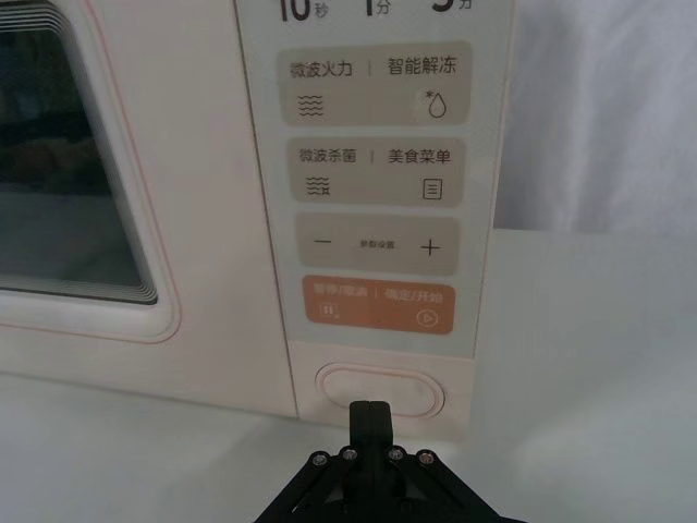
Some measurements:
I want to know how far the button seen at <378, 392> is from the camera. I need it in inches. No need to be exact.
8 inches
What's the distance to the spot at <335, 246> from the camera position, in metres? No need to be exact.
0.16 metres
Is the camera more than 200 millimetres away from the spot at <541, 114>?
yes
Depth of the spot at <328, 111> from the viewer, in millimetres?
136 millimetres
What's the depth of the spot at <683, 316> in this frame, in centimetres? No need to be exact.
29 centimetres
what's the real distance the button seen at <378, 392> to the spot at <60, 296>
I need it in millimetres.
167 millimetres
